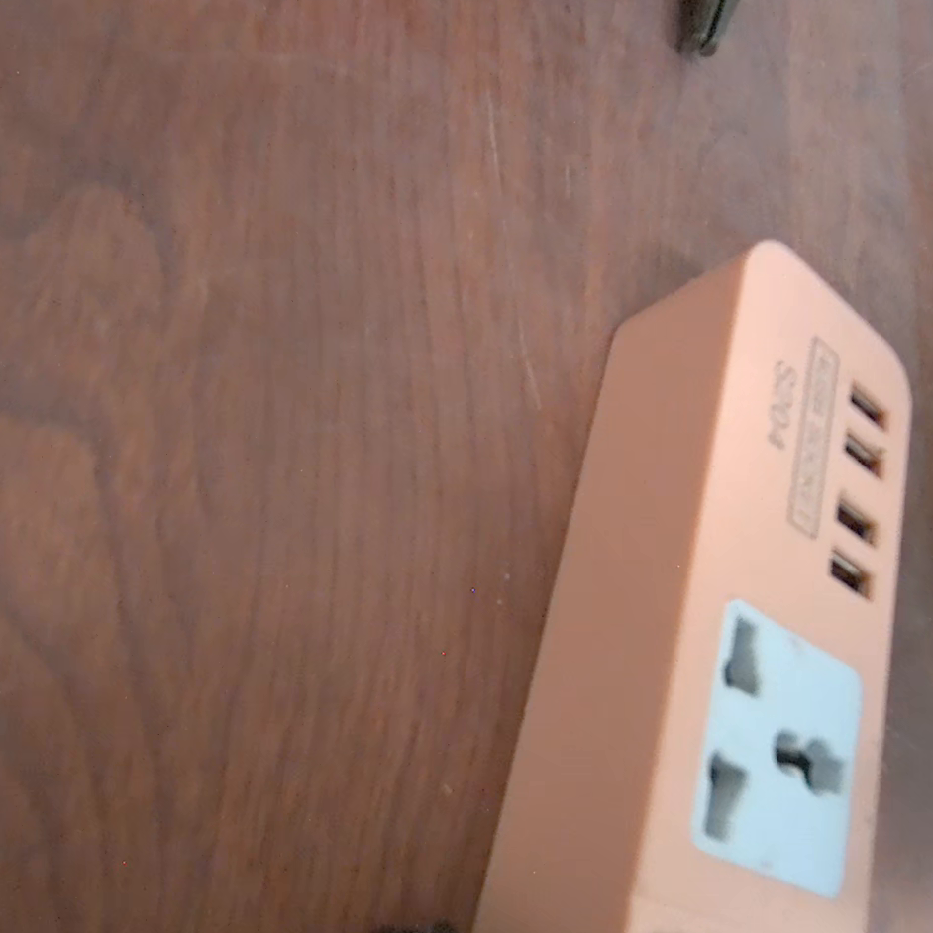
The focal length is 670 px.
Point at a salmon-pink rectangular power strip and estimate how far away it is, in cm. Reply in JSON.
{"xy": [674, 900], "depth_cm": 8.0}
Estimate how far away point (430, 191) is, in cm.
11.3
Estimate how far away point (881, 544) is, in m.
0.109
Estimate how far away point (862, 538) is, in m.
0.111
